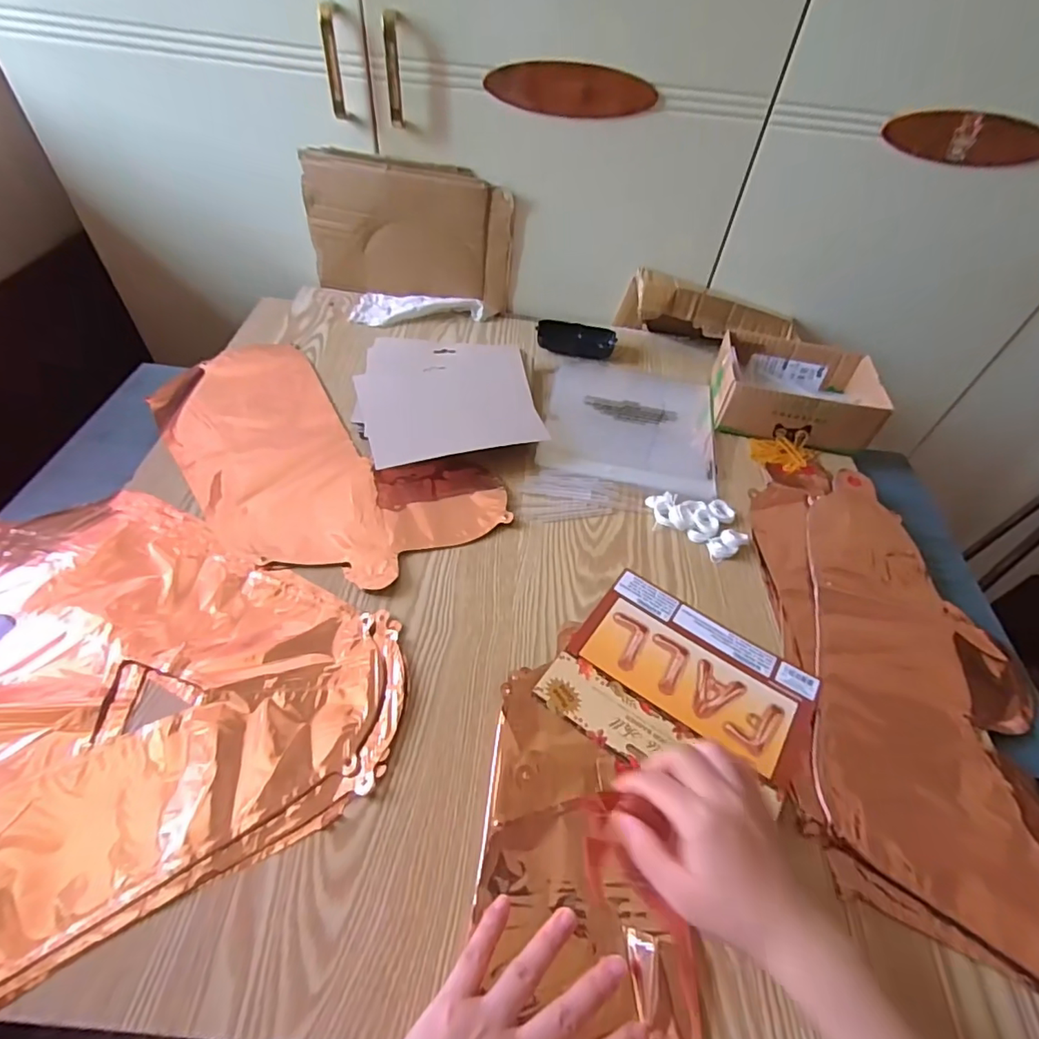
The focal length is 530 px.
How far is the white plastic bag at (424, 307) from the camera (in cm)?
76.6
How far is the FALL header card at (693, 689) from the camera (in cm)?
44.1
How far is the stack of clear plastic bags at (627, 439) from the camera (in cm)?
65.8
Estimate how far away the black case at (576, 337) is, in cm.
74.8
